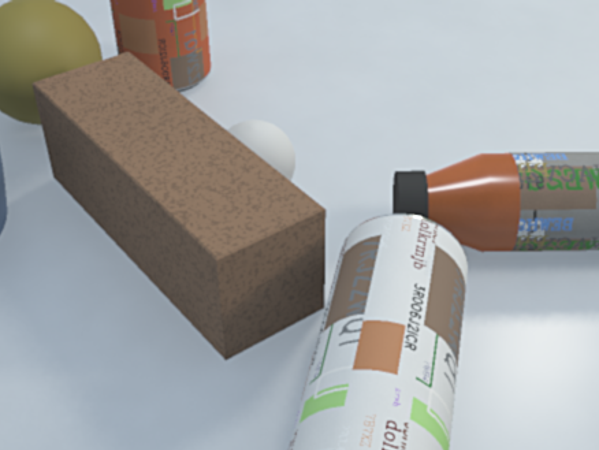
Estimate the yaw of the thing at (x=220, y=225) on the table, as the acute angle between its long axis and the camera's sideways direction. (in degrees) Around 53 deg
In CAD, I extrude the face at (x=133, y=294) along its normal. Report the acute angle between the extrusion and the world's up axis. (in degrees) Around 0 deg
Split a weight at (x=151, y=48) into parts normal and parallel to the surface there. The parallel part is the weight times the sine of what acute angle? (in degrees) Around 90 deg
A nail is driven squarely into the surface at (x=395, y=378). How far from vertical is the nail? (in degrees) Around 14 deg
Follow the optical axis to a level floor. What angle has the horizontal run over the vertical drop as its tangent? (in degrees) Around 51 deg
